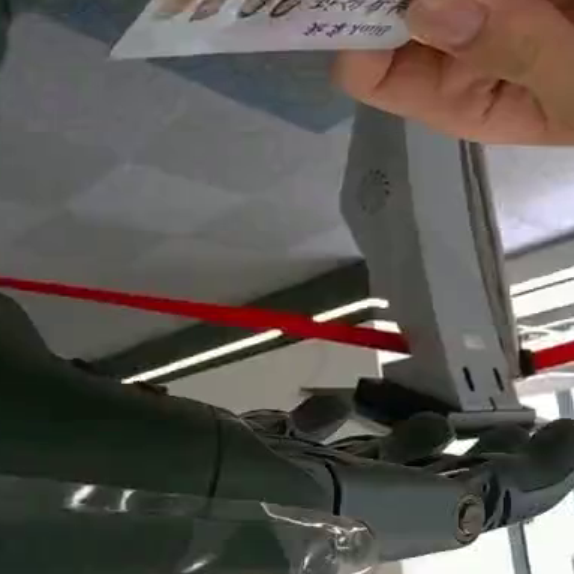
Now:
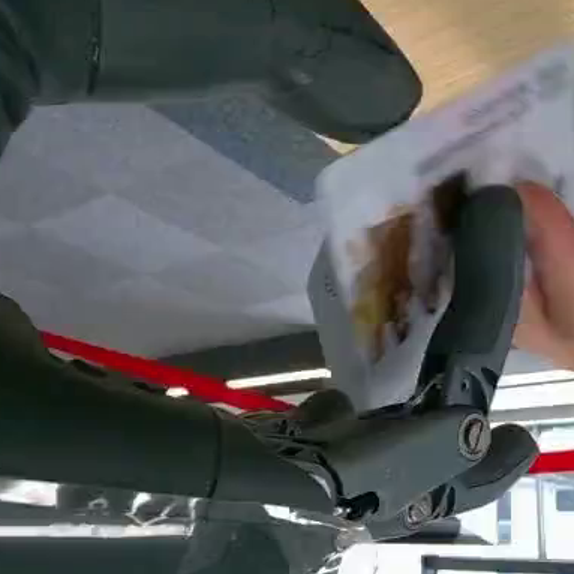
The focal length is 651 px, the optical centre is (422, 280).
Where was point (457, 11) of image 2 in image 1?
out of view
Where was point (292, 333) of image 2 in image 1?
[341, 267]
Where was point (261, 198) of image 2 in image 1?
[276, 136]
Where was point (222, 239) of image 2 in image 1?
[246, 186]
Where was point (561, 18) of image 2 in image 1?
out of view
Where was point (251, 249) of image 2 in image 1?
[276, 191]
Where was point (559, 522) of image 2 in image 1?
out of view
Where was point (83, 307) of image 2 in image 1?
[126, 280]
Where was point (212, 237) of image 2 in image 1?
[235, 186]
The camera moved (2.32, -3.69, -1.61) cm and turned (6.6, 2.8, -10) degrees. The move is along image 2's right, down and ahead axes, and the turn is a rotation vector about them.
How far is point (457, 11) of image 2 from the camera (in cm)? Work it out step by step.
In image 1: out of view, so can't triangulate
Depth: about 38.6 cm
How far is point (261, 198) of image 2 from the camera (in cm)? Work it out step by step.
In image 1: (276, 136)
Lens distortion: small
Without the rotation = (276, 136) rotated by (-6.6, -2.8, 10) degrees = (266, 186)
Shift in y = 186 - 198 = -12 px
Pixels from centre = 186 - 280 = -94 px
Depth = (focal length * move down - pixels from centre * move ahead) / shift = (651 * (-3.69) - (-94) * (-1.61)) / (-12) = (-2402.19 - 151.34) / (-12) = -2553.53 / (-12) = 212.8 cm
